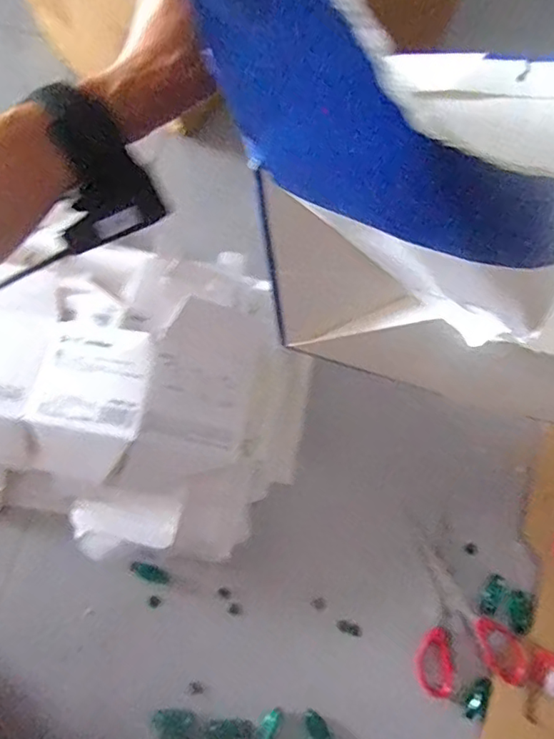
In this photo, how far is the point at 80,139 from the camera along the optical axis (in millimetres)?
309

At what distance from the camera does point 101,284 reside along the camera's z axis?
0.504 metres

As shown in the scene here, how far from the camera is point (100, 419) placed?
448mm

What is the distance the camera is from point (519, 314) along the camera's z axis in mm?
204

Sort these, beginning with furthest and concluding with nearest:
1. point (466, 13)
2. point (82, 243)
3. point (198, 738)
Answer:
1. point (466, 13)
2. point (198, 738)
3. point (82, 243)

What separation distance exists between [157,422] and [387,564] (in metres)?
0.247

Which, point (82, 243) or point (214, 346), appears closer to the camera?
point (82, 243)

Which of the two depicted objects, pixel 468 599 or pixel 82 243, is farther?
pixel 468 599

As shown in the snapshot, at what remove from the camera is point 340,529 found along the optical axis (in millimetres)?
510

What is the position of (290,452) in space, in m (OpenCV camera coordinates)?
(0.013, 0.080, 0.529)

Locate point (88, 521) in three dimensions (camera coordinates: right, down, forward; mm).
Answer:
(-161, 130, 467)

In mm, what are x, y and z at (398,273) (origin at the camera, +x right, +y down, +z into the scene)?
(55, -43, 246)

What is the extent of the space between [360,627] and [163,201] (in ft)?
1.299

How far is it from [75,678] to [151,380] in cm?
27.2

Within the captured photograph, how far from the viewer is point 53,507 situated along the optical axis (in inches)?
19.94

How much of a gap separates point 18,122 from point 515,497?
0.501m

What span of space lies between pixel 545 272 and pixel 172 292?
14.90 inches

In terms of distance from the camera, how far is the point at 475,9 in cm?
112.6

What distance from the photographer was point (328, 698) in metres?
0.473

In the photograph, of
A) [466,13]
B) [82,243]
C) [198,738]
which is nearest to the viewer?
[82,243]

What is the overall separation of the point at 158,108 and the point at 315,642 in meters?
0.442

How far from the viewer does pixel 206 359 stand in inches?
18.96
